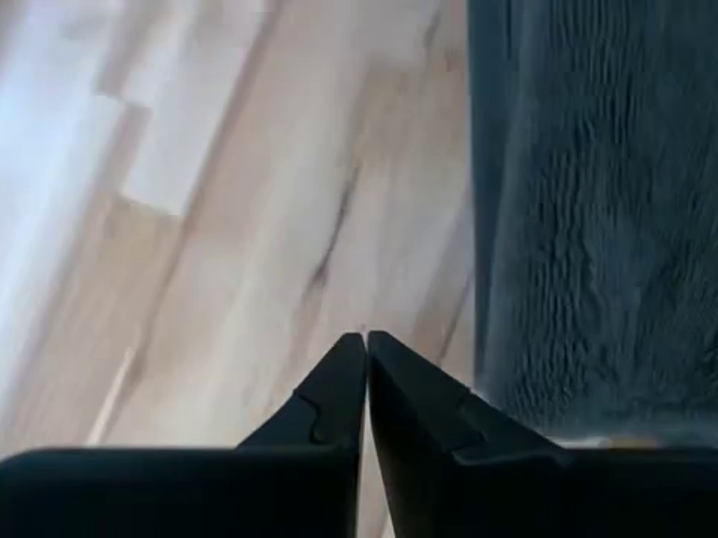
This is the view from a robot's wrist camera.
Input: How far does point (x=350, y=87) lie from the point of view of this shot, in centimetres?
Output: Around 27.2 centimetres.
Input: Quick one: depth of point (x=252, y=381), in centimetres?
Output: The depth is 25.1 centimetres.
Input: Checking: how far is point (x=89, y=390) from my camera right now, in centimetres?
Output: The camera is 26.4 centimetres from point (x=89, y=390).
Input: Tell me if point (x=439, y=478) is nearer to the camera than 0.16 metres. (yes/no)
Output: yes
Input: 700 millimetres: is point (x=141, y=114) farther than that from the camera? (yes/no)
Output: no
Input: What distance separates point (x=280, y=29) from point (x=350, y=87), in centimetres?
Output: Straight line: 6.0 centimetres.
